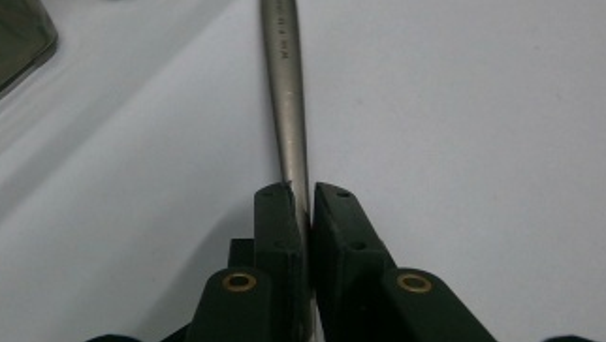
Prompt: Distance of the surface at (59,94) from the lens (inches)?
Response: 4.9 in

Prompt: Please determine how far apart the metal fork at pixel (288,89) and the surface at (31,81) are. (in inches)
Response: 3.3 in

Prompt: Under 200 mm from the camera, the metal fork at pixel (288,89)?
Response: Yep

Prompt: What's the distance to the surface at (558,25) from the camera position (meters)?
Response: 0.163 m

